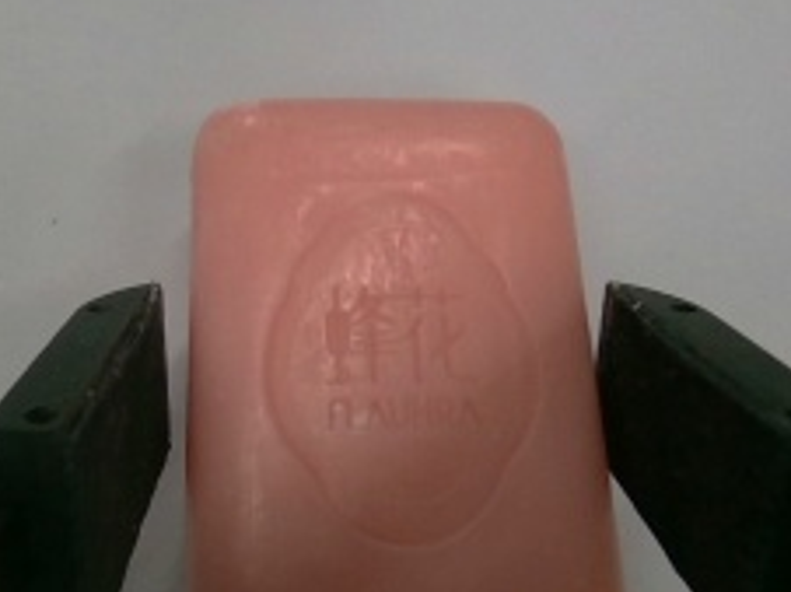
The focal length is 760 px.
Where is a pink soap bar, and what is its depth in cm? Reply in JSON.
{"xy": [400, 530], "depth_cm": 7.6}
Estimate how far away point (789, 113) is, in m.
0.139
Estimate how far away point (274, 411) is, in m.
0.078
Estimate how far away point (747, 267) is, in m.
0.129
